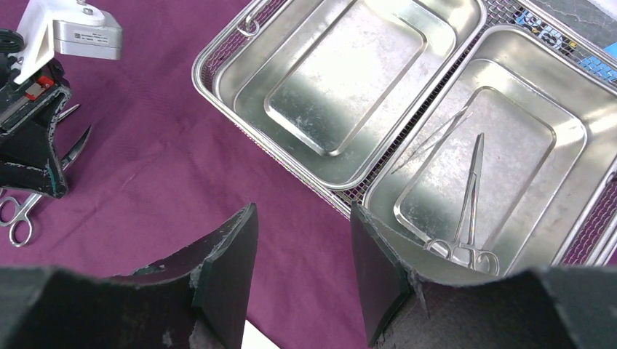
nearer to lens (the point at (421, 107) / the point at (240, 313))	point at (240, 313)
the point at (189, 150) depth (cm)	31.2
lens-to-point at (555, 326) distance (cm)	3.2
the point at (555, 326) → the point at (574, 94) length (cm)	37.1
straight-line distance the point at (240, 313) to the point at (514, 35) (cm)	34.3
